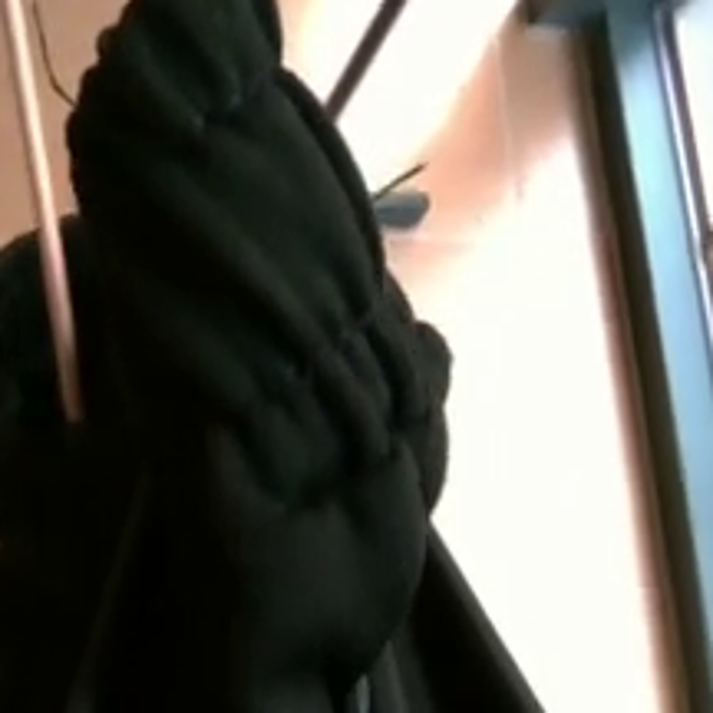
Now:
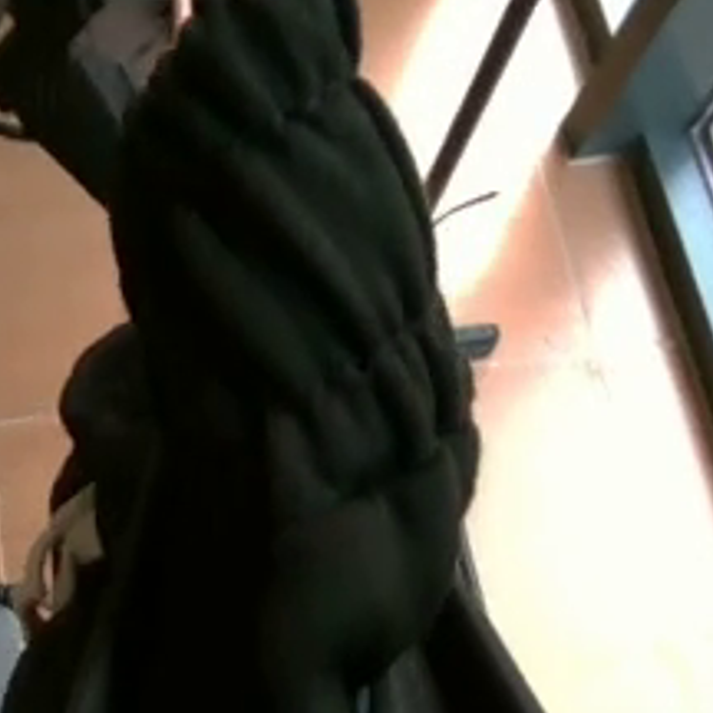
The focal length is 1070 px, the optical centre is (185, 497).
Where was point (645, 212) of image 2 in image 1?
[594, 93]
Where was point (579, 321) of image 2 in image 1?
[512, 201]
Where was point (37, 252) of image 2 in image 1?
out of view
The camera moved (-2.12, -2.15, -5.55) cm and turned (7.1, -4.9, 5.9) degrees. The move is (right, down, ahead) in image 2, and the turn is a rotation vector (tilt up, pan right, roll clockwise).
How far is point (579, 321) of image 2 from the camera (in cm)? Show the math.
Match in image 1: (512, 201)
Lens distortion: small
With the camera's turn undone = (512, 201) rotated by (-7.1, 4.9, -5.9) degrees = (578, 297)
Disparity in y = 297 - 321 = -24 px
Pixels from centre = 297 - 497 = -200 px
Depth = (focal length * move down - pixels from centre * move ahead) / disparity = (1070 * (-2.15) - (-200) * (-5.55)) / (-24) = (-2300.5 - 1110) / (-24) = -3410.5 / (-24) = 142.1 cm
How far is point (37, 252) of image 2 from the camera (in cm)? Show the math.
Match in image 1: out of view, so can't triangulate
Depth ~ 141.2 cm
